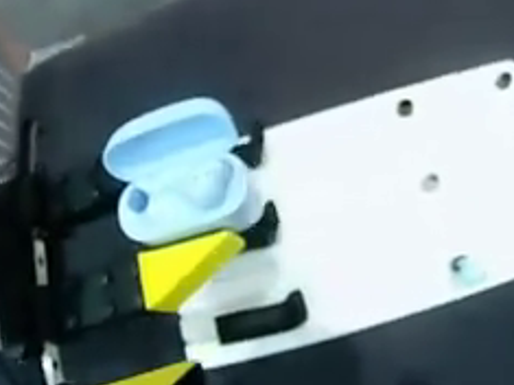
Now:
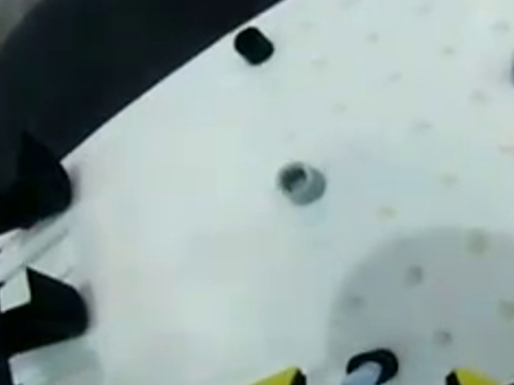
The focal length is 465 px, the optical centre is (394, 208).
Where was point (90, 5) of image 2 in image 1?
[250, 27]
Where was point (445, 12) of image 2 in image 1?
[502, 116]
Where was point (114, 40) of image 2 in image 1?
[285, 65]
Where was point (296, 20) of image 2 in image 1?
[428, 99]
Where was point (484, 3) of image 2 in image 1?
out of view
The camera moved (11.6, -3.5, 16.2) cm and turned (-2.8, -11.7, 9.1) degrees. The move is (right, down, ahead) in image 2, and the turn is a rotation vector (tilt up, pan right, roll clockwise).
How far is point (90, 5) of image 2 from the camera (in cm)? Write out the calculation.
Same point in image 1: (250, 27)
Lens distortion: too large to triangulate
Estimated depth ≈ 22.3 cm
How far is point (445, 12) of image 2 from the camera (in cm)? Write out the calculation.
Same point in image 1: (502, 116)
Lens distortion: too large to triangulate
Estimated depth ≈ 14.6 cm
